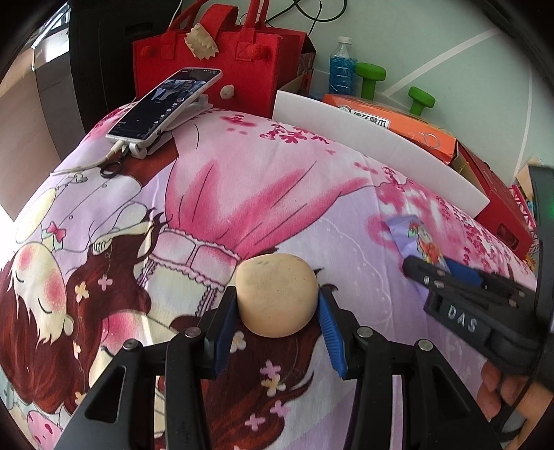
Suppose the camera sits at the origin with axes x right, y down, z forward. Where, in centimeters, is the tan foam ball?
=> [0.1, 2.9, 10.7]
